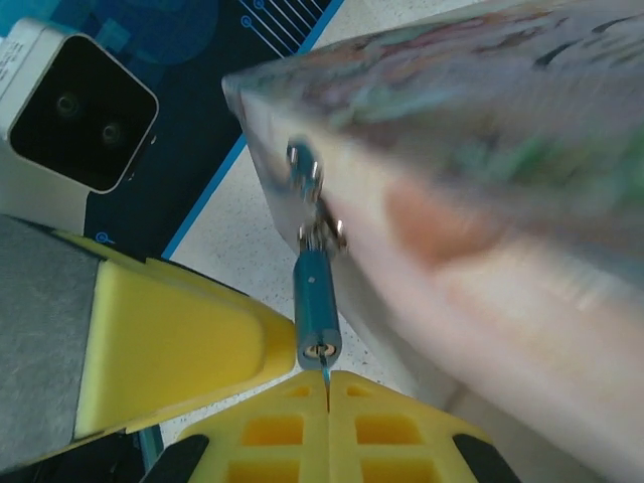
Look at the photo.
| the spot at (185, 298) or the spot at (328, 435) farther away | spot at (185, 298) |
| real distance the spot at (328, 435) to the spot at (45, 101) (centimetres) | 12.6 |
| the spot at (45, 101) depth estimate (centimetres) | 11.9 |
| closest to lens, the spot at (82, 105) or the spot at (433, 425) | spot at (433, 425) |
| the spot at (57, 115) vs the spot at (118, 223) farther | spot at (118, 223) |
| real distance the spot at (57, 115) to the spot at (118, 223) (centimetres) | 58.4 |
